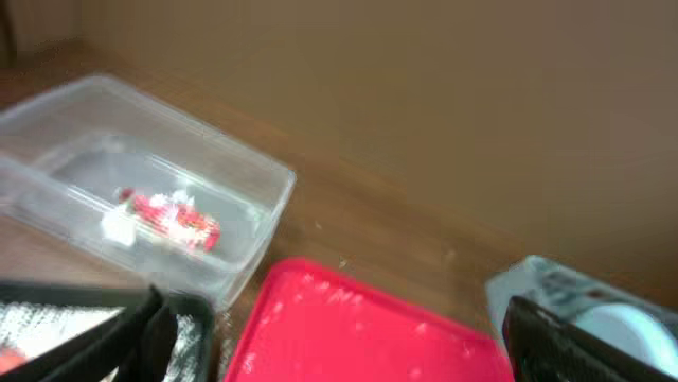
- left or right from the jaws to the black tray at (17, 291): left
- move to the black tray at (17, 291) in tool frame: left by 31.8 cm, down by 16.4 cm, forward by 18.8 cm
